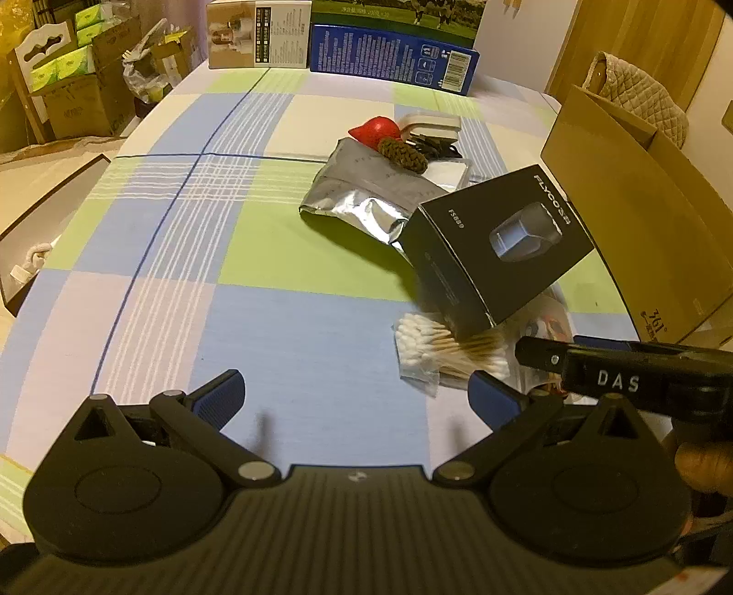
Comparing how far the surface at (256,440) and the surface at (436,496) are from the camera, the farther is the surface at (256,440).
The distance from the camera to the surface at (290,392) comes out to 19.2 cm.
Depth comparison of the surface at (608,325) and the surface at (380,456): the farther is the surface at (608,325).
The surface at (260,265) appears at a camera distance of 24.5 cm.
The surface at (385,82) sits 48.5 cm from the camera.
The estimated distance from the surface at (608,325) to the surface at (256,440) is 30.2 cm.
